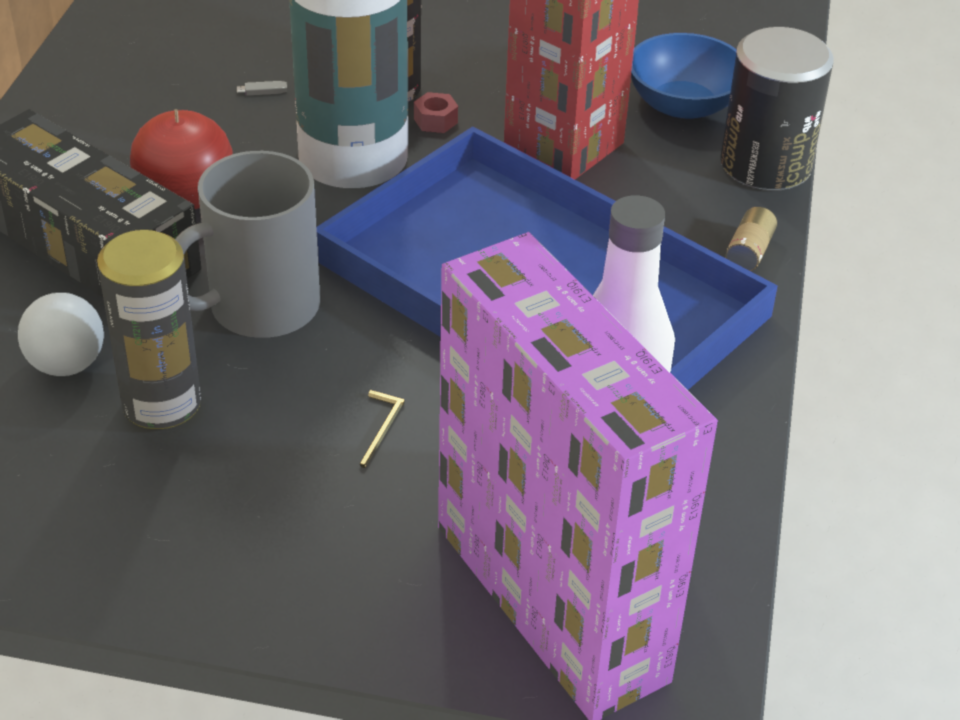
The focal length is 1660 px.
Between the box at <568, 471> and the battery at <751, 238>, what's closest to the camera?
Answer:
the box
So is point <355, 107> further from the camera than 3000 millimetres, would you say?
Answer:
no
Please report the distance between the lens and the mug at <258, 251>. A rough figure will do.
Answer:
1127 millimetres
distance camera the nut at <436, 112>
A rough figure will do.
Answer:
1362 millimetres
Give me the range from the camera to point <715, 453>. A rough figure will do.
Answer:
1108 millimetres
